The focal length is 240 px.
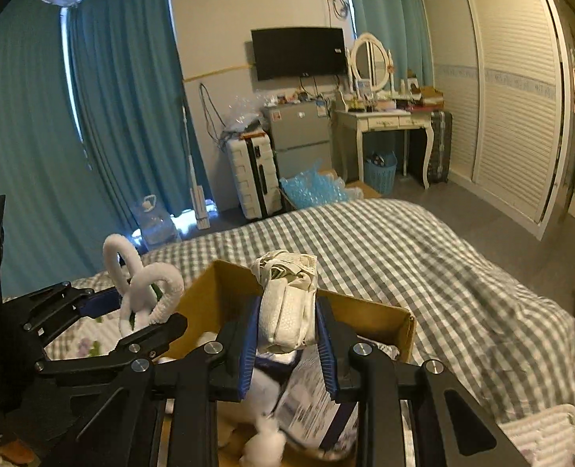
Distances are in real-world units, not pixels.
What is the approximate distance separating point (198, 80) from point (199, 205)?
3.235 ft

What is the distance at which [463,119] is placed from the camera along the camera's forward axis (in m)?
1.571

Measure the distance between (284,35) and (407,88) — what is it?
1.138 m

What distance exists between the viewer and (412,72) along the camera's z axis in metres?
1.664

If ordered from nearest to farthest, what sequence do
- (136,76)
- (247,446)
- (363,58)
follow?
1. (247,446)
2. (136,76)
3. (363,58)

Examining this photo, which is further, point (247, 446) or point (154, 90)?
point (154, 90)

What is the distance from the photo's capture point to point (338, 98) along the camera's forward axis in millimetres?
1643

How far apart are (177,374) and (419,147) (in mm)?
2252

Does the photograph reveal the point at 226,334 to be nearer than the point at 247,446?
Yes

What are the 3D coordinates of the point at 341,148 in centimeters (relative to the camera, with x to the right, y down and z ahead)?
(41.5, -66.1, 178.3)

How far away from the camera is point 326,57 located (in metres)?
1.485

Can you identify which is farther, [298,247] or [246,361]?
[298,247]

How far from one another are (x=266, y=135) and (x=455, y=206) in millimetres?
1506

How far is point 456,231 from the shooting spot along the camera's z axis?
134.6cm

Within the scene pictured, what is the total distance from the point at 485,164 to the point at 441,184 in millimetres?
498

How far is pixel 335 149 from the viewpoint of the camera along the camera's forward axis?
1786 millimetres

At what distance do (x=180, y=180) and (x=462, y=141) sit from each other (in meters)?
2.538

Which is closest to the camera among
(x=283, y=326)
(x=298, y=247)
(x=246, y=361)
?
(x=246, y=361)

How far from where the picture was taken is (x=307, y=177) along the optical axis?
4.347 feet

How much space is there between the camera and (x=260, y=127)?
1.420 meters

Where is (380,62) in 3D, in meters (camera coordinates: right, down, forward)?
(0.779, -1.440, 1.556)

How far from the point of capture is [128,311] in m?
0.123

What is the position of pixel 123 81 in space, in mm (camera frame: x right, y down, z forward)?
(-1305, -1227, 1329)
